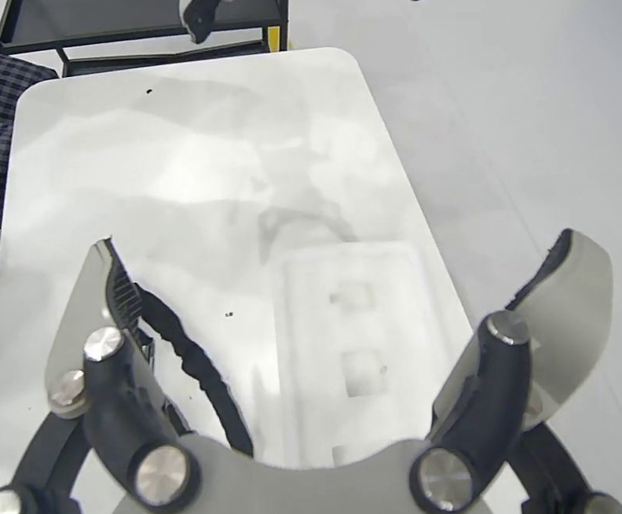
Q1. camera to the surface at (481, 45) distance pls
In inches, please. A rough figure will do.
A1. approx. 60 inches

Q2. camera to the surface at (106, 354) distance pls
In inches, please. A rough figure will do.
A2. approx. 3 inches

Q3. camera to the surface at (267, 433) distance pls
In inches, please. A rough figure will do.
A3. approx. 18 inches

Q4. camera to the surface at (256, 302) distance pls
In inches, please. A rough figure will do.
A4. approx. 20 inches

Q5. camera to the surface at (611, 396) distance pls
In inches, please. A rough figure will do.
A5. approx. 42 inches

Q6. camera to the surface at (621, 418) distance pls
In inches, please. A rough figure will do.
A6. approx. 41 inches

